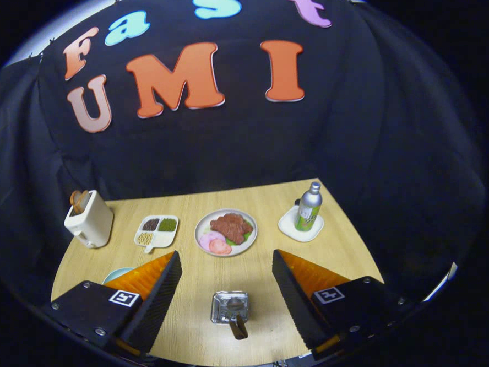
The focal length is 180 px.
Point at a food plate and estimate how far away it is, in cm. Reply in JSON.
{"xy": [225, 233], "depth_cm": 54.6}
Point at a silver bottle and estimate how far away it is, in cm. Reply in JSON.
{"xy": [308, 207], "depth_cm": 46.1}
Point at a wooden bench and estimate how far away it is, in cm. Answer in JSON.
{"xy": [353, 251], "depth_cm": 41.6}
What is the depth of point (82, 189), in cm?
89.1
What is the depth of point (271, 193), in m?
0.743
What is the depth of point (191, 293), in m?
0.387
